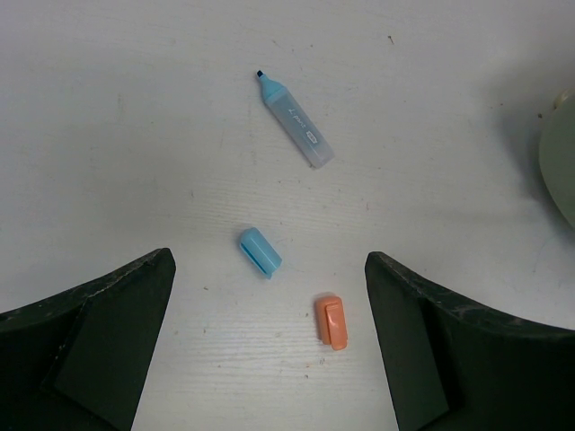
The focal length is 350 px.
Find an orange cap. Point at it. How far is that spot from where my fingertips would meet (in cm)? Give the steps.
Where the fingertips would meet: pixel (268, 258), depth ≈ 14.9 cm
Orange cap: pixel (328, 307), depth ≈ 31.6 cm
Ahead = object depth - fingertip depth = 31.6 - 14.9 = 16.7 cm
Right of the fingertips ≈ 4.8 cm
Down from the fingertips ≈ 6.3 cm
Straight-line distance = √(ahead² + right² + down²) = √(16.7² + 4.8² + 6.3²) = 18.5 cm
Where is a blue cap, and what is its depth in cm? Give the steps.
Position in the image: (256, 247)
Edges: (243, 232), (275, 269)
Size in pixels = √((275 - 243)² + (269 - 232)²) = 49 px
Physical size ≈ 4.1 cm
Depth = focal length · physical size / size in pixels = 350 · 4.1 / 49 = 29.3 cm
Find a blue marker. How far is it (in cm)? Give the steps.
Position in the image: (278, 99)
Edges: (257, 71), (326, 162)
Size in pixels = √((326 - 257)² + (162 - 71)²) = 114 px
Physical size ≈ 10.4 cm
Depth = focal length · physical size / size in pixels = 350 · 10.4 / 114 = 31.9 cm
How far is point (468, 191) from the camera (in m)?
0.376
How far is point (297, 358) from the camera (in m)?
0.318
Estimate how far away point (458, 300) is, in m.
0.091
